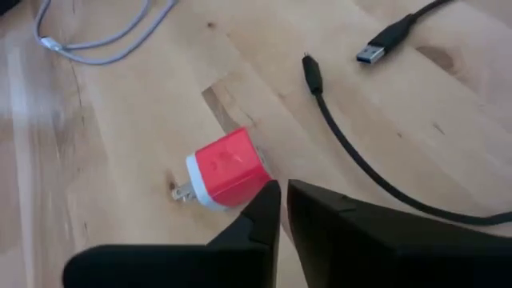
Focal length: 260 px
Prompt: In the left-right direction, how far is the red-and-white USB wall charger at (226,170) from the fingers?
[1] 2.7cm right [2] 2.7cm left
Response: 2

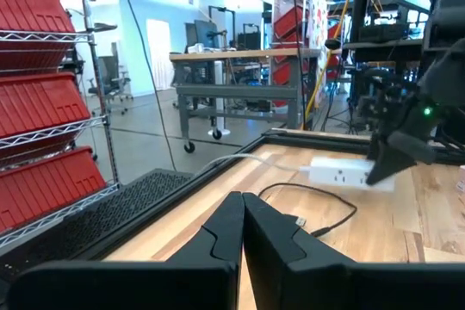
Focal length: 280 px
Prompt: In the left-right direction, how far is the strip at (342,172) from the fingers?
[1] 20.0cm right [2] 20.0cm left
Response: 1

